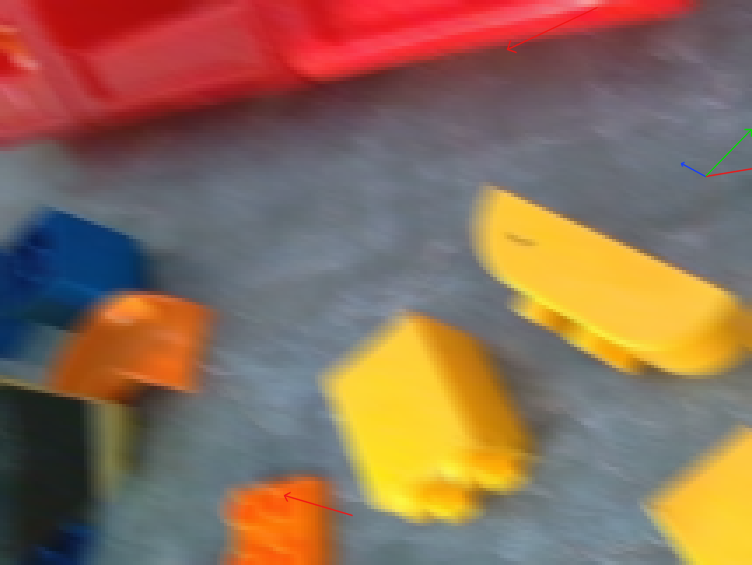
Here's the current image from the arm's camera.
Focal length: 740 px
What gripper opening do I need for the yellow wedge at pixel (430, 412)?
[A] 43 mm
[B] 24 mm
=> [A] 43 mm
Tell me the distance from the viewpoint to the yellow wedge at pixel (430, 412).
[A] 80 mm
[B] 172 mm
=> [B] 172 mm
